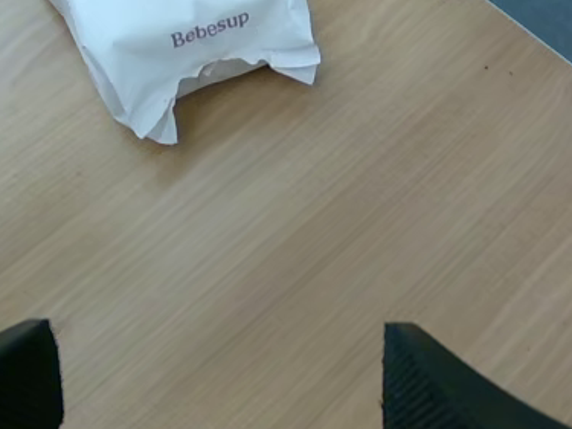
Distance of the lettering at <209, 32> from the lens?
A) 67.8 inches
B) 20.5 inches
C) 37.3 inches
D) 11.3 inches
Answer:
D
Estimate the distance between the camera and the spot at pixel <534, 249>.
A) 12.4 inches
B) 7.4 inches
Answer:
A
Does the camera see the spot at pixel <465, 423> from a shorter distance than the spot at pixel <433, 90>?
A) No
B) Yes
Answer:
B
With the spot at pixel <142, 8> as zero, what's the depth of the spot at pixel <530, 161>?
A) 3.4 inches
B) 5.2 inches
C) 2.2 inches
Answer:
C
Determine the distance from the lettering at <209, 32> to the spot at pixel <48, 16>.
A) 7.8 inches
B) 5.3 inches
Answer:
B
